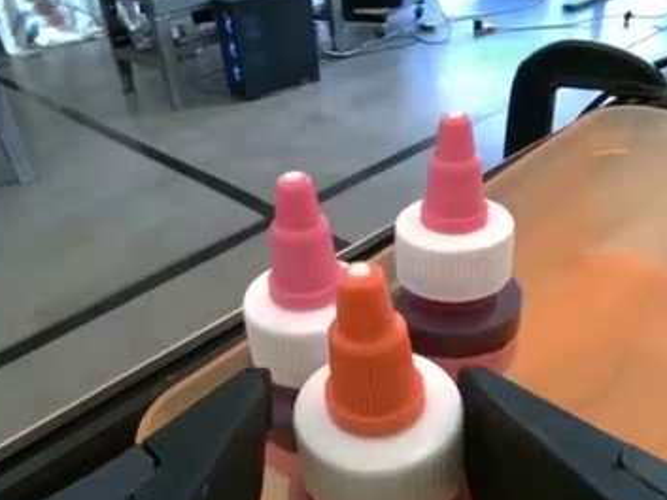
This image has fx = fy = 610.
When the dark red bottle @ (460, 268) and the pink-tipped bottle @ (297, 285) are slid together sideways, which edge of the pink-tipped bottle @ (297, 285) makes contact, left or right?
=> right
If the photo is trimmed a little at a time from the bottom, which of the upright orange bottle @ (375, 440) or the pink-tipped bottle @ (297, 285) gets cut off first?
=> the upright orange bottle
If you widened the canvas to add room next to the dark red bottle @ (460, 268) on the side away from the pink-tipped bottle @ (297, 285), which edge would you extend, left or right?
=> right
